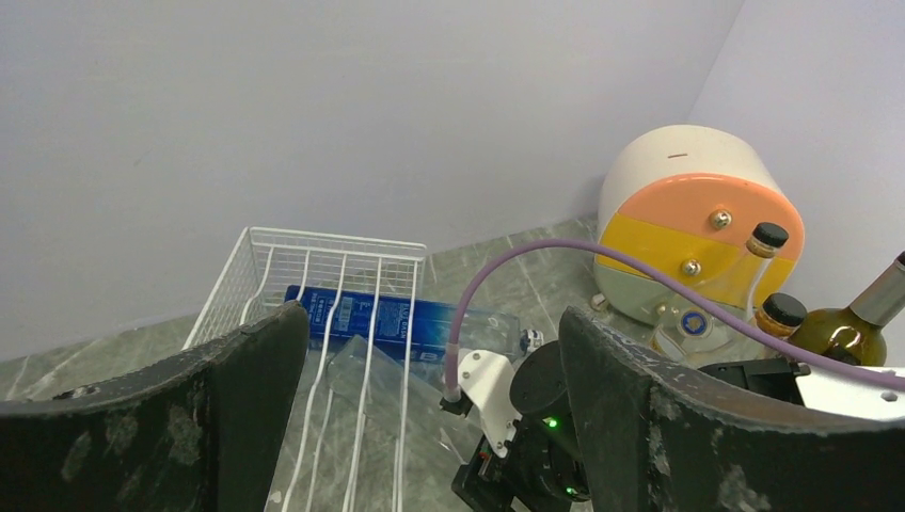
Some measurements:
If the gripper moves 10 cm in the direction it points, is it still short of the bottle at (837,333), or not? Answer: yes
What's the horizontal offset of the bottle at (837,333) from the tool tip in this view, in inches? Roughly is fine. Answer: Should be 14 in to the right.
